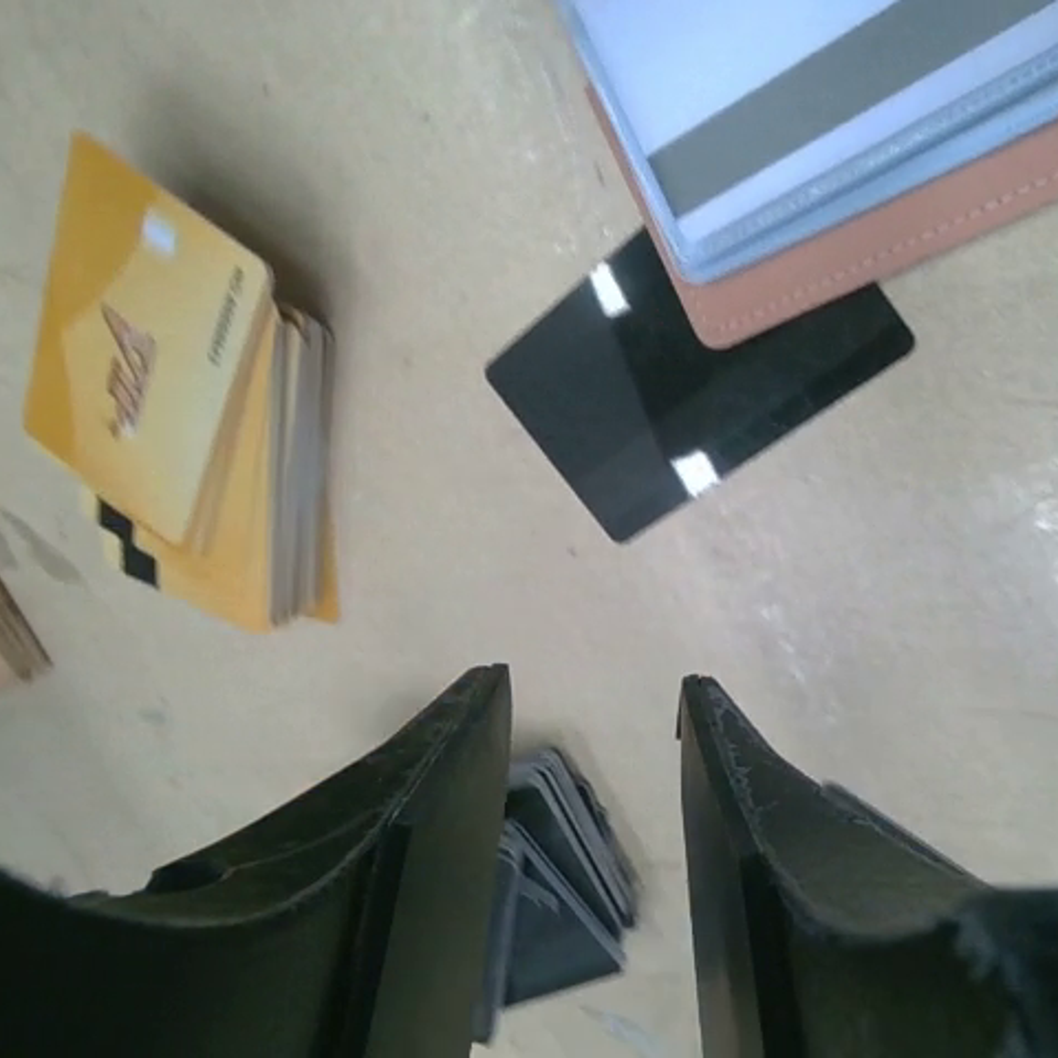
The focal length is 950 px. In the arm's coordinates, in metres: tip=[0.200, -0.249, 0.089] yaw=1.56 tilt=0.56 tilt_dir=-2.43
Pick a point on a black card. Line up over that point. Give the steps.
Black card: at (651, 408)
Going straight down, the gripper lands at: (741, 508)
Offset right in the image ≈ -0.022 m
Offset up in the image ≈ 0.021 m
Image right, in the arm's axes = (cos(yaw), sin(yaw)) = (cos(1.56), sin(1.56)) = (0.011, 1.000)
Image up, in the arm's axes = (-sin(yaw), cos(yaw)) = (-1.000, 0.011)
Move = offset right × image right + offset up × image up = -0.022 × (0.011, 1.000) + 0.021 × (-1.000, 0.011) = (-0.021, -0.022) m
Target = tip + move = (0.200, -0.249) + (-0.021, -0.022) = (0.179, -0.271) m
Length of the move = √((-0.021)² + (-0.022)²) = 0.030 m
Already lined up (within 0.02 m)? 0.030 ≥ 0.02, so no
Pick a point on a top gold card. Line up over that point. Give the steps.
Top gold card: at (157, 287)
Going straight down, the gripper lands at: (741, 508)
Offset right in the image ≈ -0.129 m
Offset up in the image ≈ 0.046 m
Image right, in the arm's axes = (cos(yaw), sin(yaw)) = (cos(1.56), sin(1.56)) = (0.011, 1.000)
Image up, in the arm's axes = (-sin(yaw), cos(yaw)) = (-1.000, 0.011)
Move = offset right × image right + offset up × image up = -0.129 × (0.011, 1.000) + 0.046 × (-1.000, 0.011) = (-0.047, -0.128) m
Target = tip + move = (0.200, -0.249) + (-0.047, -0.128) = (0.153, -0.377) m
Length of the move = √((-0.047)² + (-0.128)²) = 0.136 m
Already lined up (within 0.02 m)? 0.136 ≥ 0.02, so no
